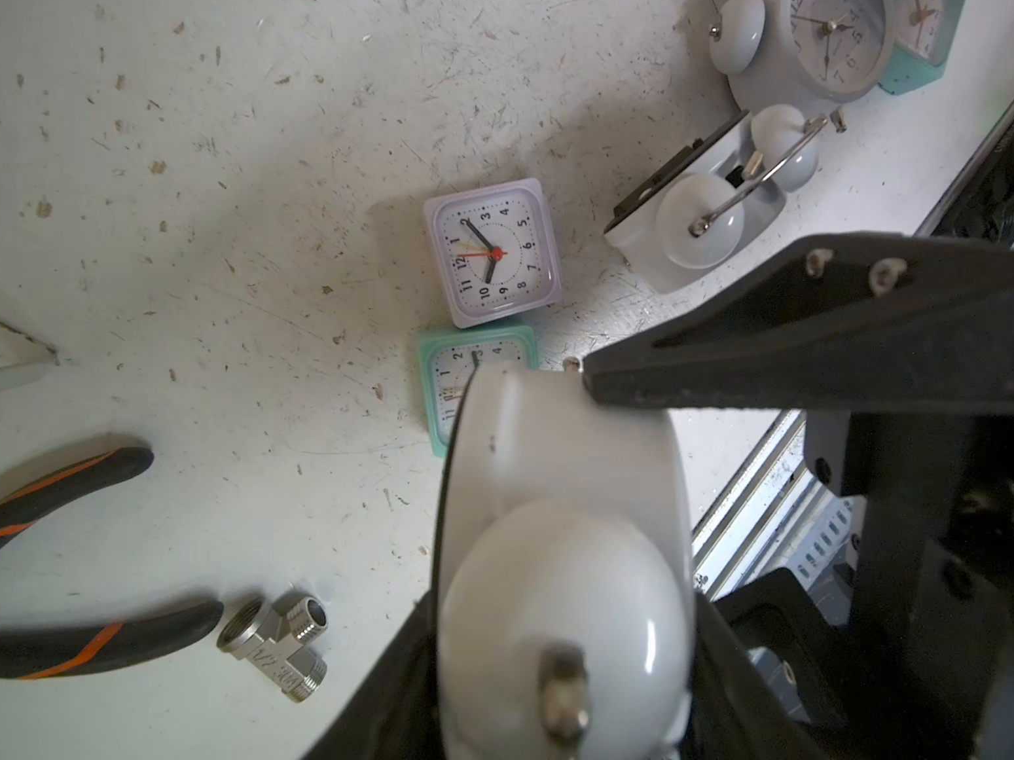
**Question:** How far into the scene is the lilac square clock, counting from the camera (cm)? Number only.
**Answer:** 21.9

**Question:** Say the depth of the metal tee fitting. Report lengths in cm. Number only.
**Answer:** 21.9

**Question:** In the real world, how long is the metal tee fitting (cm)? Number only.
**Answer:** 5.5

